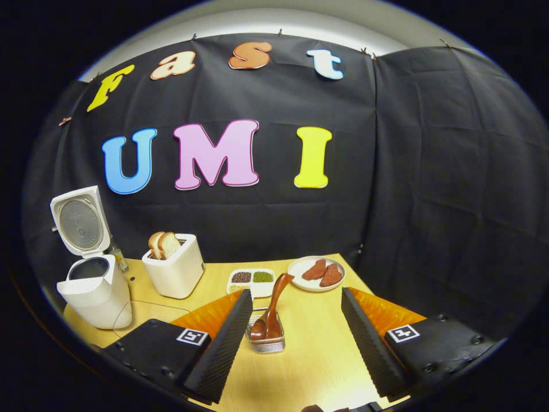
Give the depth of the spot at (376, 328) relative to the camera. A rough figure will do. 7 centimeters
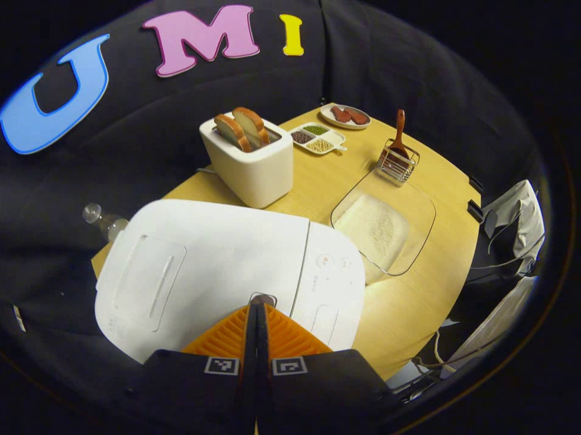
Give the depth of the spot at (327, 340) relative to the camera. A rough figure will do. 13 centimeters
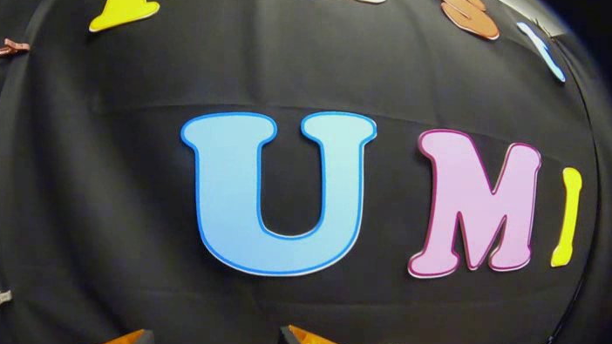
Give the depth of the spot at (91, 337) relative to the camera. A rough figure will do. 38 centimeters
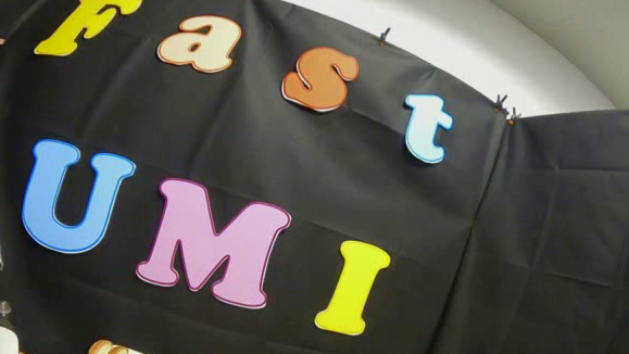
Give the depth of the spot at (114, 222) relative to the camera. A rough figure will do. 81 centimeters
